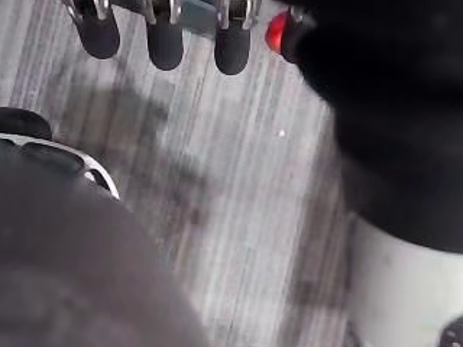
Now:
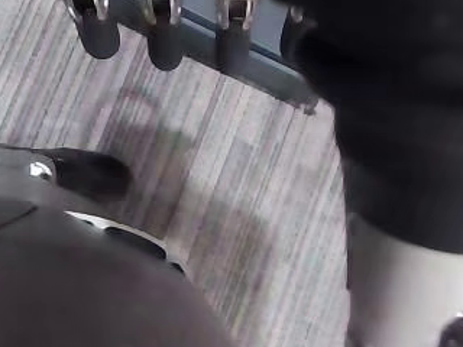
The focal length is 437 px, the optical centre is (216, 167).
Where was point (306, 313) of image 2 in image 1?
[244, 239]
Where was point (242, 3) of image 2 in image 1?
on the gripper
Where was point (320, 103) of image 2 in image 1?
hidden
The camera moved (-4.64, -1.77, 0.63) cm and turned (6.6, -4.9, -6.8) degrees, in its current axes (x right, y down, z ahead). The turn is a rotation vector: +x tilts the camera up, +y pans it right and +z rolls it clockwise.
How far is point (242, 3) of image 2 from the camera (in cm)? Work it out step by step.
In image 1: it moves with the camera, so can't triangulate
Depth ~ 14.6 cm
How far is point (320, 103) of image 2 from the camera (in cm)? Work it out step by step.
In image 1: hidden, so can't triangulate
Depth ~ 62.0 cm
